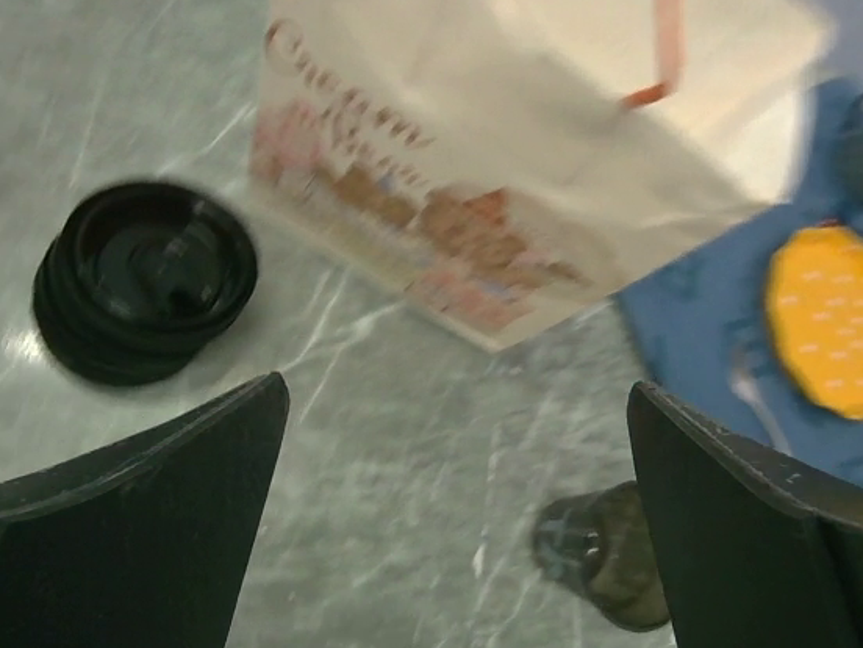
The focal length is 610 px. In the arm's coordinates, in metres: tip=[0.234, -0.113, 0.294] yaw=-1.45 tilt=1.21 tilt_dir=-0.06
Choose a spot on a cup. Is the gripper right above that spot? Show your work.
Cup: pixel (607, 553)
Where the gripper would land: (285, 459)
Offset right in the image ≈ 0.174 m
Offset up in the image ≈ -0.052 m
Image right, in the arm's axes = (cos(yaw), sin(yaw)) = (cos(-1.45), sin(-1.45)) = (0.121, -0.993)
Image up, in the arm's axes = (-sin(yaw), cos(yaw)) = (0.993, 0.121)
Move = offset right * image right + offset up * image up = 0.174 * (0.121, -0.993) + (-0.052) * (0.993, 0.121) = (-0.031, -0.179) m
New position = tip + move = (0.234, -0.113) + (-0.031, -0.179) = (0.203, -0.292) m
Length of the move = sqrt((-0.031)^2 + (-0.179)^2) = 0.182 m
Lined up (within 0.02 m)? 0.182 >= 0.02, so no
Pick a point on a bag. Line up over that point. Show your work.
Bag: pixel (513, 130)
Where the gripper would land: (285, 459)
Offset right in the image ≈ 0.042 m
Offset up in the image ≈ 0.116 m
Image right, in the arm's axes = (cos(yaw), sin(yaw)) = (cos(-1.45), sin(-1.45)) = (0.121, -0.993)
Image up, in the arm's axes = (-sin(yaw), cos(yaw)) = (0.993, 0.121)
Move = offset right * image right + offset up * image up = 0.042 * (0.121, -0.993) + 0.116 * (0.993, 0.121) = (0.120, -0.028) m
New position = tip + move = (0.234, -0.113) + (0.120, -0.028) = (0.354, -0.141) m
Length of the move = sqrt(0.120^2 + (-0.028)^2) = 0.123 m
Lined up already (within 0.02 m)? 0.123 >= 0.02, so no
